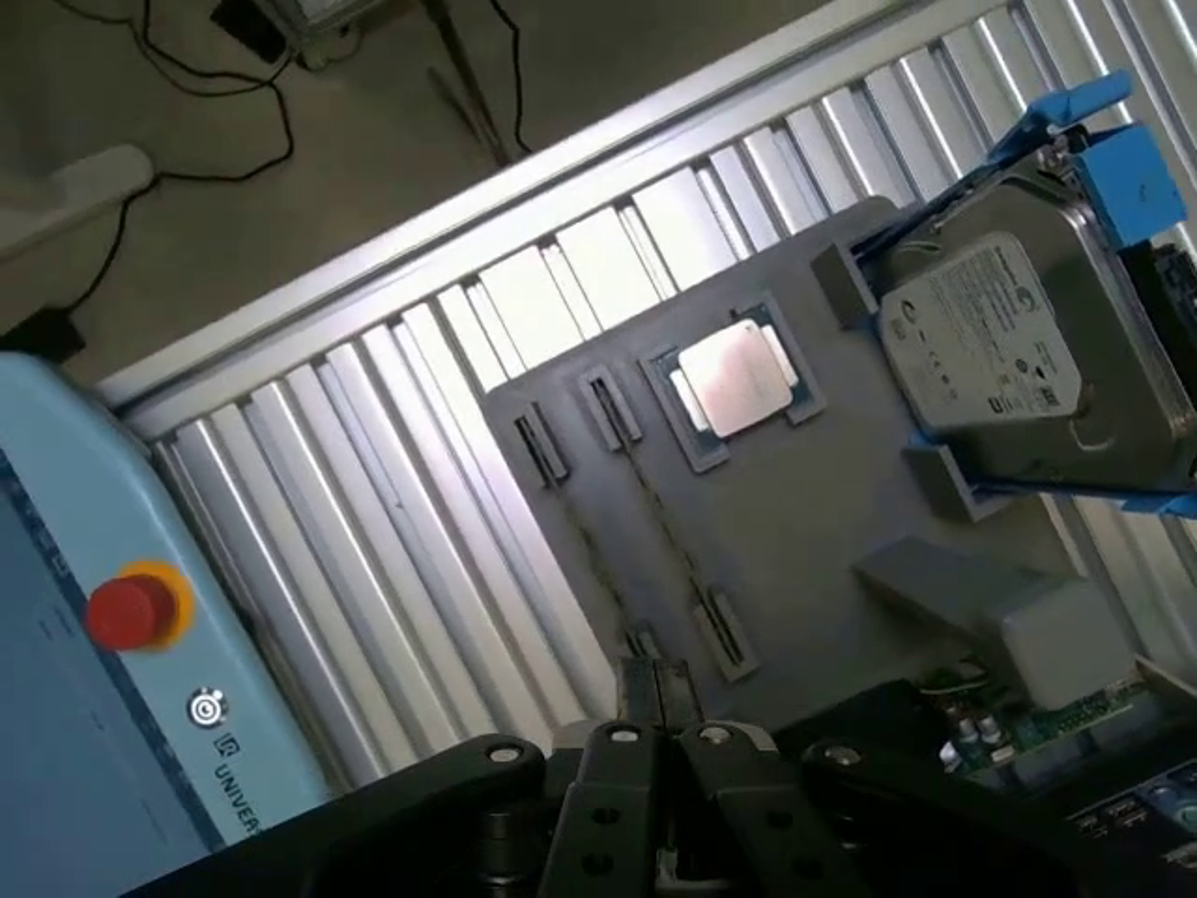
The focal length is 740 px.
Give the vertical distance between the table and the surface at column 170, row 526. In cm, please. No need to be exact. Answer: 4 centimetres.
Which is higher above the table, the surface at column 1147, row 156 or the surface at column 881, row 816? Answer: The surface at column 881, row 816.
